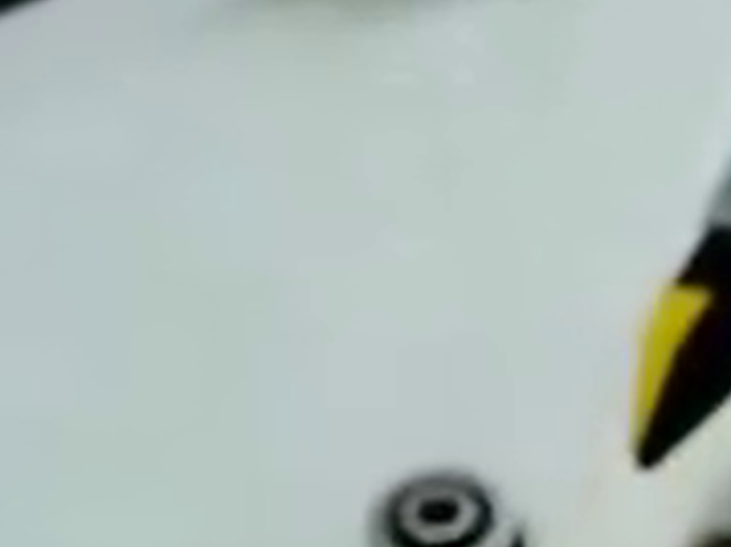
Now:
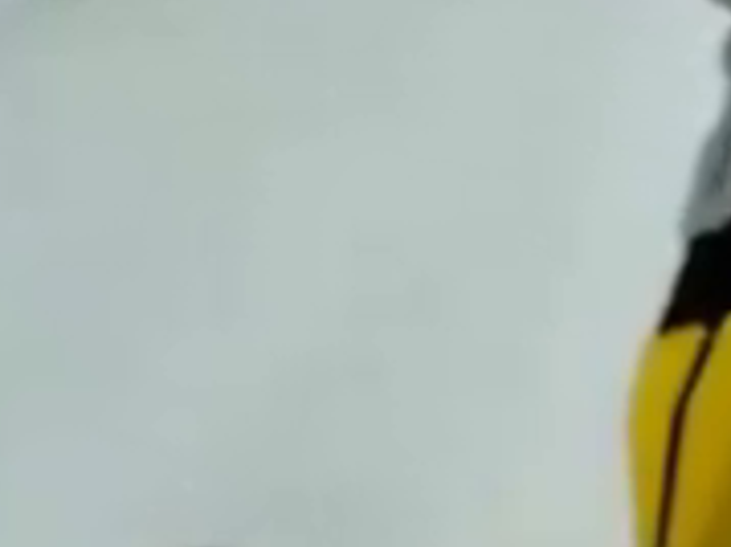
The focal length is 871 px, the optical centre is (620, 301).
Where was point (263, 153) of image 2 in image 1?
[449, 204]
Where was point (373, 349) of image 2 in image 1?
[554, 357]
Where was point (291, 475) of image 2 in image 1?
[497, 431]
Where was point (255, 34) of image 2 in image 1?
[425, 103]
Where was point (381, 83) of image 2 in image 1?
[543, 166]
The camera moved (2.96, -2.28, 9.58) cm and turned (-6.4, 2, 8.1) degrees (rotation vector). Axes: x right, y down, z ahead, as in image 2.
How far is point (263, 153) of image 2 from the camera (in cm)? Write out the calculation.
Match in image 1: (449, 204)
Lens distortion: too large to triangulate
Estimated depth ≈ 30.7 cm
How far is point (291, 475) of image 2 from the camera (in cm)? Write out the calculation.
Match in image 1: (497, 431)
Lens distortion: too large to triangulate
Estimated depth ≈ 18.7 cm
